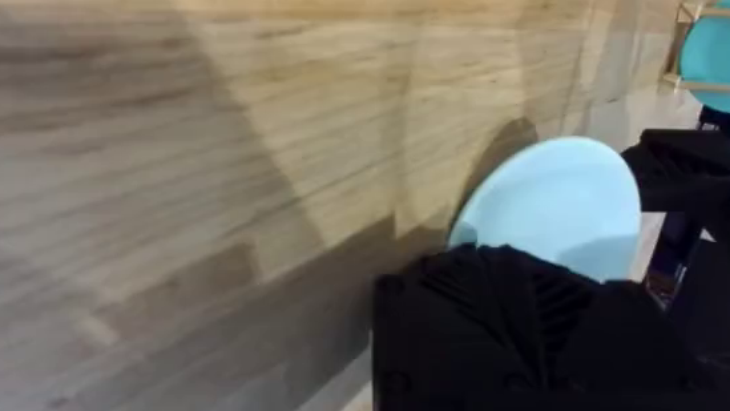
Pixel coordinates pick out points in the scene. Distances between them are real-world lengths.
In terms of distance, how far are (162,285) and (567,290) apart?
11.6 cm

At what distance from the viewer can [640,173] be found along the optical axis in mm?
271

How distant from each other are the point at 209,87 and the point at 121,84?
17 millimetres

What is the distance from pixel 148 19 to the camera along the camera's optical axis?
8.2cm

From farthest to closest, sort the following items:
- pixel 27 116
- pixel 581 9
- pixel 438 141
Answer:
1. pixel 581 9
2. pixel 438 141
3. pixel 27 116

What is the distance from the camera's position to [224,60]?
96mm

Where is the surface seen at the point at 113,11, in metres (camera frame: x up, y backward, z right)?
(0.031, -0.078, -0.040)

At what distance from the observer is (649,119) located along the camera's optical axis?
49.6 cm

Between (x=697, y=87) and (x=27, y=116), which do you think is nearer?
(x=27, y=116)

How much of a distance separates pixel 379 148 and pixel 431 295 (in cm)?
5.0

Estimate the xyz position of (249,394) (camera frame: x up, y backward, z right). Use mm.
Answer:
(-52, -131, -32)

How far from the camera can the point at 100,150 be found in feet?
0.270

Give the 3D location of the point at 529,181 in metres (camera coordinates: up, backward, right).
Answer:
(0.010, -0.204, 0.069)

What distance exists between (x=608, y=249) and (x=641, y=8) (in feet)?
0.693

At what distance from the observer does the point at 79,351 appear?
0.089 metres

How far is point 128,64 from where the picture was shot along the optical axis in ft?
0.269

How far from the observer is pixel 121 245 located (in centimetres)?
9.0

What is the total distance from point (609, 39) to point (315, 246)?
25.9 cm

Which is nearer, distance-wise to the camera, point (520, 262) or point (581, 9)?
point (520, 262)

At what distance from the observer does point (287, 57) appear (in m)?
0.108

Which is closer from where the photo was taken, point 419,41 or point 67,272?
point 67,272

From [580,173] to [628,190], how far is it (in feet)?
0.085

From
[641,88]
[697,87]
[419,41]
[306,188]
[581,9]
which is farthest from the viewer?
[697,87]
